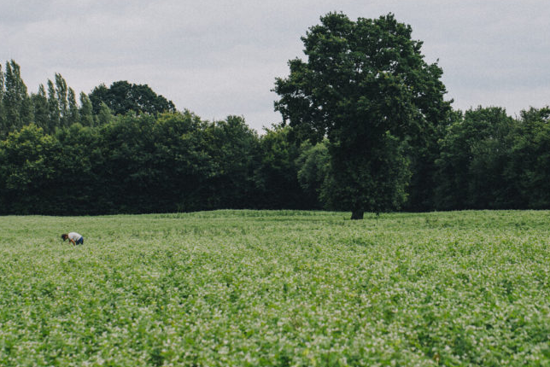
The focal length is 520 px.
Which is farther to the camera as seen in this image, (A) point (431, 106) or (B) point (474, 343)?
(A) point (431, 106)

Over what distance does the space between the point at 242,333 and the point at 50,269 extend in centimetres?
1075

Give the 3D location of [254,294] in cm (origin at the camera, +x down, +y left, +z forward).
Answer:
(279, 53, 1323)

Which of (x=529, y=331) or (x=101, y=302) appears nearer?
(x=529, y=331)

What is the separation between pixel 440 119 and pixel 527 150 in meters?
35.5

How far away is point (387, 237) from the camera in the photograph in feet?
79.6

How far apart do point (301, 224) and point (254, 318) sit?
27.2 metres

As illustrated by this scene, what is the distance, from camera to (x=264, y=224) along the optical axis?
3968 cm

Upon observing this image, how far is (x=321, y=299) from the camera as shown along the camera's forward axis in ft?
40.3

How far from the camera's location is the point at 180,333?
10.2m

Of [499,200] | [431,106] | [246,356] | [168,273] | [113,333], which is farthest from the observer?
[499,200]

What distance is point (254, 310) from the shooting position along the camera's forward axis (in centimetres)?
1118

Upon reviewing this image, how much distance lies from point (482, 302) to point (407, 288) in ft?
6.71

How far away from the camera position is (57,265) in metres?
18.9

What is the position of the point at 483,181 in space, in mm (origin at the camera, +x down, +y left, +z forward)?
(-375, -31155, 77960)

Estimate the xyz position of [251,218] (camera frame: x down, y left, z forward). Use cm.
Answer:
(348, 240, 5272)

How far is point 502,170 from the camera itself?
75.4 meters

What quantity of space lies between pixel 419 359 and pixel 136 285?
879 cm

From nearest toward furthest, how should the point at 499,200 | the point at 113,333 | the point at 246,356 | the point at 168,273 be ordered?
the point at 246,356, the point at 113,333, the point at 168,273, the point at 499,200

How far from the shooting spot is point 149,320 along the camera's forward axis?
11076 millimetres

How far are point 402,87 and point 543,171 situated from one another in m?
39.5

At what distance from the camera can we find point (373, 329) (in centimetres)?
966

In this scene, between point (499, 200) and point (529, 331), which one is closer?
point (529, 331)
